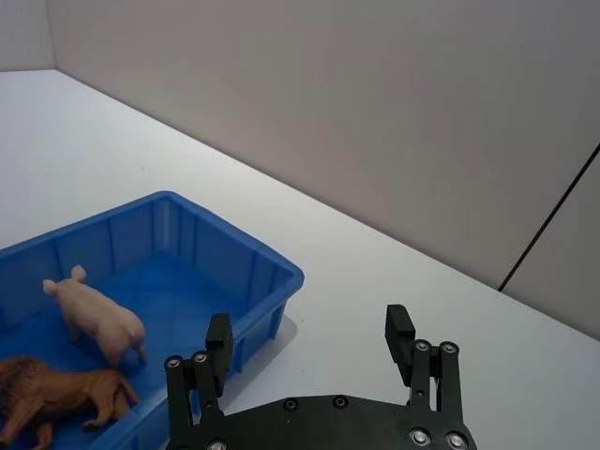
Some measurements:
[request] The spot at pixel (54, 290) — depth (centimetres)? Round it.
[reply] Approximately 28 cm
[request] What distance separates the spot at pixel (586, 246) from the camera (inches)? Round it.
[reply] Approximately 16 in
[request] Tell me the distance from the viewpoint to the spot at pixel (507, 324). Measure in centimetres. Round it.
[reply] Approximately 43 cm
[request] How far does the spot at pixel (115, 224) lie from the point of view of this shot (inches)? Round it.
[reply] Approximately 13 in
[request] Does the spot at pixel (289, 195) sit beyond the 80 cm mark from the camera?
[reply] No
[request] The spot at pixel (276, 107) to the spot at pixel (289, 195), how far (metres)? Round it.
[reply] Approximately 0.14 m
